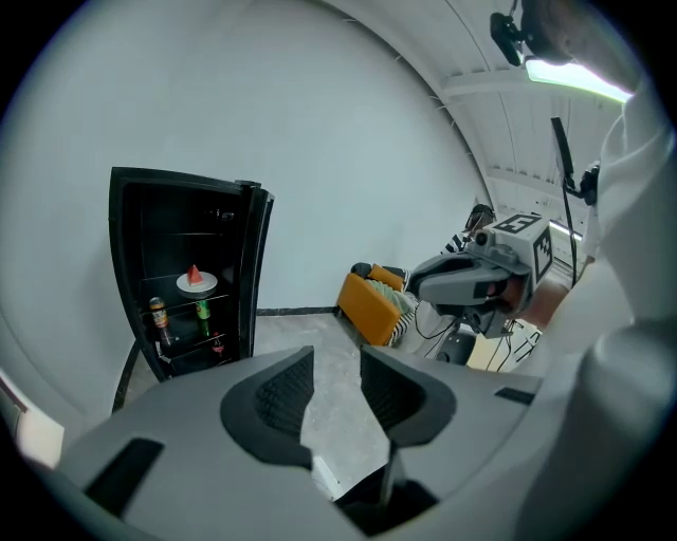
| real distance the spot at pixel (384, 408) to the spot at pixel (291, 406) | 5.0 cm |
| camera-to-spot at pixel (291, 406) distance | 6.7 cm |
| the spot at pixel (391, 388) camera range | 6.5 cm |
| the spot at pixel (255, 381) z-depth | 5.2 cm |
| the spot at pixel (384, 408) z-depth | 6.9 cm |
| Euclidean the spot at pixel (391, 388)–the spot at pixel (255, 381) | 6.2 cm |
